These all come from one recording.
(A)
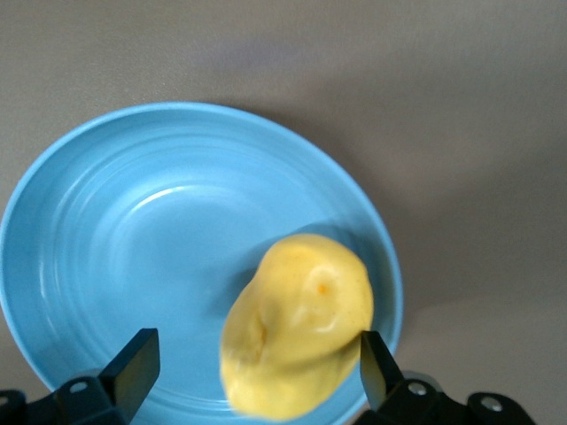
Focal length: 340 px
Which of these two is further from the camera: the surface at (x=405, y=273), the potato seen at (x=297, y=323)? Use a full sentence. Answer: For the surface at (x=405, y=273) versus the potato seen at (x=297, y=323), the deeper object is the surface at (x=405, y=273).
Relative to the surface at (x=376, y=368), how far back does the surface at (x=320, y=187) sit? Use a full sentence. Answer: The camera's distance to the surface at (x=320, y=187) is greater than its distance to the surface at (x=376, y=368) by 0.039 m.
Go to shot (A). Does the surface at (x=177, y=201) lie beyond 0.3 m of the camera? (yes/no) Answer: no
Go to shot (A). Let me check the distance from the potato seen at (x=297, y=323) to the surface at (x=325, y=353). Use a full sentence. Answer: As the crow flies, the potato seen at (x=297, y=323) to the surface at (x=325, y=353) is 0.018 m.
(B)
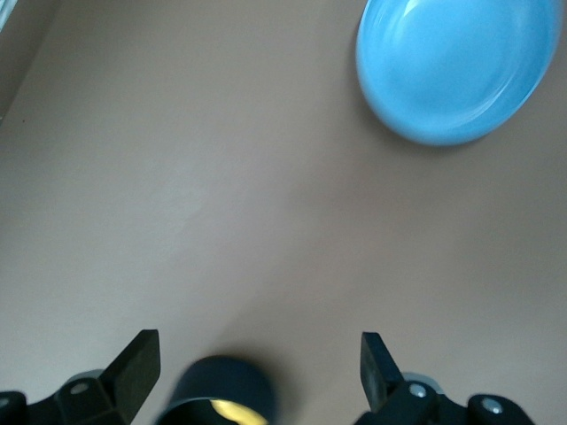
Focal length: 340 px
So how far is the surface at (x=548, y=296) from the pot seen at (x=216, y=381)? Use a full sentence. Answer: The Euclidean distance from the surface at (x=548, y=296) to the pot seen at (x=216, y=381) measures 0.445 m.
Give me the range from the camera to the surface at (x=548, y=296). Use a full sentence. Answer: From where the picture was taken, the surface at (x=548, y=296) is about 0.443 m away.
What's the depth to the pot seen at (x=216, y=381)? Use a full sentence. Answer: The z-distance from the camera to the pot seen at (x=216, y=381) is 0.437 m.
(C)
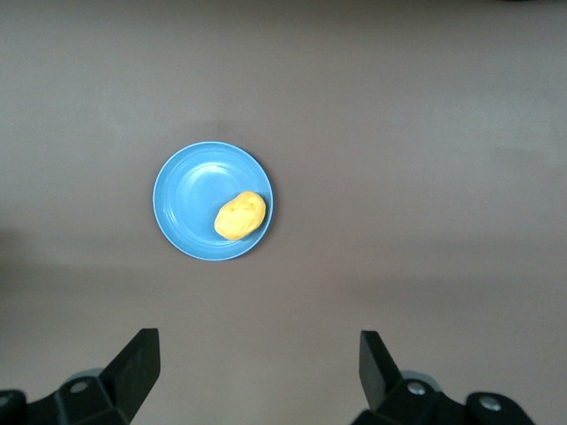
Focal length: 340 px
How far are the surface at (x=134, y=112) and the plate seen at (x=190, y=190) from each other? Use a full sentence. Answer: The estimated distance from the plate seen at (x=190, y=190) to the surface at (x=134, y=112) is 0.162 m.
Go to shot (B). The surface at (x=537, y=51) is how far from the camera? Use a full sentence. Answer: The photo places the surface at (x=537, y=51) at a depth of 0.355 m.
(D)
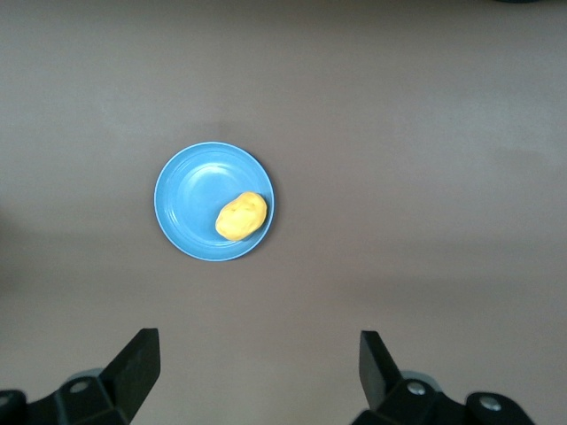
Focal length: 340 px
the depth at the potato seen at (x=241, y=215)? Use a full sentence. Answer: The distance from the camera to the potato seen at (x=241, y=215) is 0.541 m.
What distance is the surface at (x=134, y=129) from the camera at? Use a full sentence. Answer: From where the picture was taken, the surface at (x=134, y=129) is about 0.578 m away.
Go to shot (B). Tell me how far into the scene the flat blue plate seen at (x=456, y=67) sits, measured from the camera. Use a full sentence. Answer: The z-distance from the camera to the flat blue plate seen at (x=456, y=67) is 0.374 m.
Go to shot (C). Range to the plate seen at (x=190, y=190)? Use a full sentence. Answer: The camera sees the plate seen at (x=190, y=190) at a depth of 0.583 m.
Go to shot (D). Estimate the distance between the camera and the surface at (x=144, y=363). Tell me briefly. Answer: The depth of the surface at (x=144, y=363) is 0.135 m.
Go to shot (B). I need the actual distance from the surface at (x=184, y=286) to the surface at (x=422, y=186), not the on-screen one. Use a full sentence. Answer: A string stretched from the surface at (x=184, y=286) to the surface at (x=422, y=186) would measure 0.335 m.
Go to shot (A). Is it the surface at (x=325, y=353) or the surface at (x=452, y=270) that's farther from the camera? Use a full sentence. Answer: Of the surface at (x=325, y=353) and the surface at (x=452, y=270), the one farther from the camera is the surface at (x=452, y=270).
